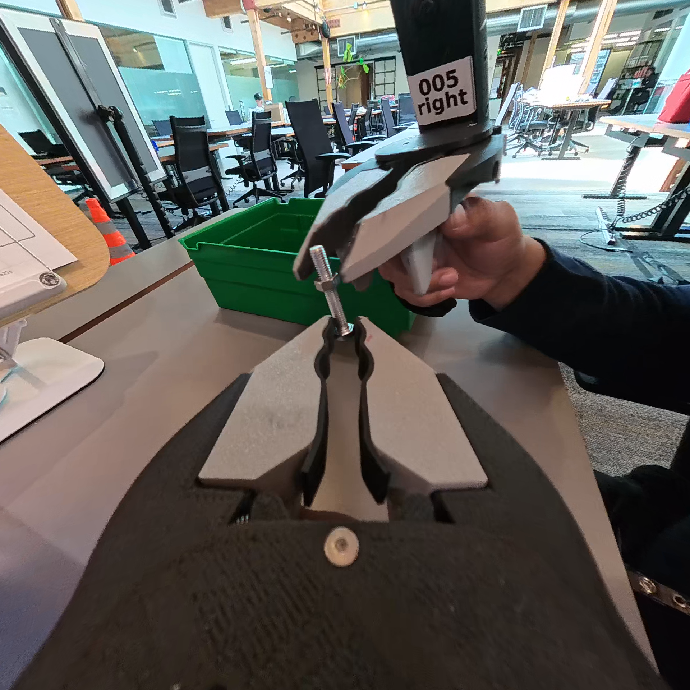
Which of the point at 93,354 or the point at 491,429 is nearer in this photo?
the point at 491,429

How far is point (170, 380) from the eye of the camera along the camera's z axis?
31.2 centimetres

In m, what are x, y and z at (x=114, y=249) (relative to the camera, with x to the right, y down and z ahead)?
(-1.274, -0.530, 1.602)

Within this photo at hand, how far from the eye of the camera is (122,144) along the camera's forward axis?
719mm

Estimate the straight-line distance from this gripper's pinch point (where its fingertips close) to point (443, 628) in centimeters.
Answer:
12.5

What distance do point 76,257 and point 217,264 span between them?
0.424 feet

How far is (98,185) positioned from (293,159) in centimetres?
434.9

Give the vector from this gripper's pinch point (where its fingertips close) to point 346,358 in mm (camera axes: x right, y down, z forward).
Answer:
(3, 30, 168)

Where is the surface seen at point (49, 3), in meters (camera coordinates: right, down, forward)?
(-4.466, -5.172, 4.379)

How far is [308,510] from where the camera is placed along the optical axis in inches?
7.93

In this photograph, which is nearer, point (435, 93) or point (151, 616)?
point (151, 616)

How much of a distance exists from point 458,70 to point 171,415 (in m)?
0.340

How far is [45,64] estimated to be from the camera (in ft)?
1.829

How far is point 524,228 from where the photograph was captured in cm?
261.9

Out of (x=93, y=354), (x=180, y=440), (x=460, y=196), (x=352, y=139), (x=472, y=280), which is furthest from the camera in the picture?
(x=352, y=139)

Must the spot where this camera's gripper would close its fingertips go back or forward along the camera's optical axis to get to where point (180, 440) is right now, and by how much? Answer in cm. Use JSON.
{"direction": "back", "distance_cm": 8.0}

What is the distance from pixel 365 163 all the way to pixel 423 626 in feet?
0.764

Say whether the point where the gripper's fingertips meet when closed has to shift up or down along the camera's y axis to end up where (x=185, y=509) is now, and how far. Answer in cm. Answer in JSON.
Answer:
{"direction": "down", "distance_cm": 4.8}

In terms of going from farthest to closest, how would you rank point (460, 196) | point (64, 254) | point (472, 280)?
1. point (64, 254)
2. point (472, 280)
3. point (460, 196)

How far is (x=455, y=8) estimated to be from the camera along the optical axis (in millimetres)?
147

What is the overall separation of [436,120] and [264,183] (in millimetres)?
4940

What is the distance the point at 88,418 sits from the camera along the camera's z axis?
0.917 ft

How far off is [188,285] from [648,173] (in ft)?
16.977

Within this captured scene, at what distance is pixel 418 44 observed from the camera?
0.541 feet

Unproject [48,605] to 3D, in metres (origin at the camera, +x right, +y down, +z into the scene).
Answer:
(-0.175, 0.153, 0.171)

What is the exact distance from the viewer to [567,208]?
293.6 cm
